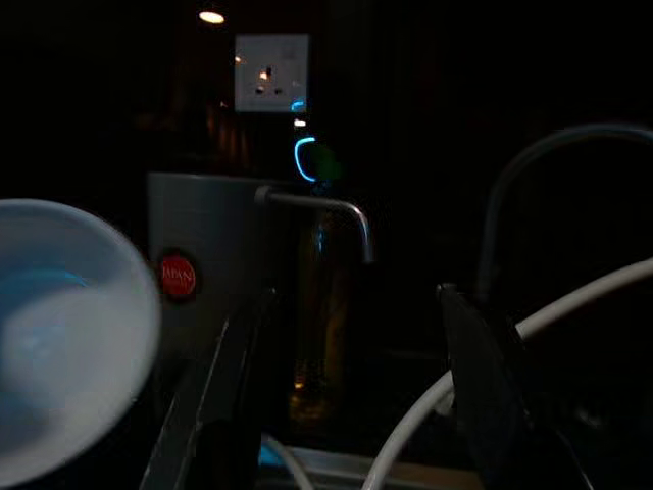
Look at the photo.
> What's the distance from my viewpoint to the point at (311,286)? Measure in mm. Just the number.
390
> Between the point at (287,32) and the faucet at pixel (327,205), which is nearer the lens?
faucet at pixel (327,205)
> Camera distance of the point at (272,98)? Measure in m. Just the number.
0.453
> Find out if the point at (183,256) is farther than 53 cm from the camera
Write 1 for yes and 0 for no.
0
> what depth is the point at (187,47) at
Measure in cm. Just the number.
46.1
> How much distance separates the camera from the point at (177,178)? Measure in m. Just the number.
0.328
